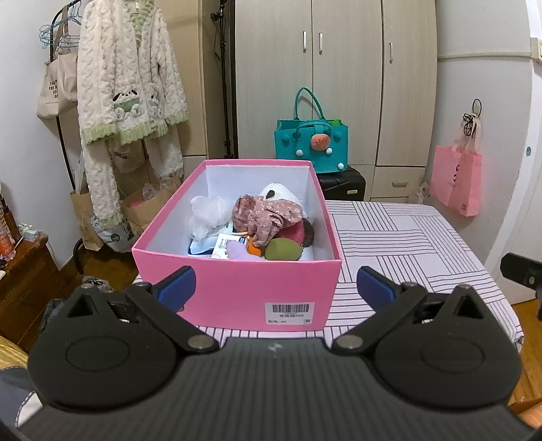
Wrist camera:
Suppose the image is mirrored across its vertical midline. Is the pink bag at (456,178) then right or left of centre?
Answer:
Left
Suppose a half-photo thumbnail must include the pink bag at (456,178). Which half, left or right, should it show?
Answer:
Right
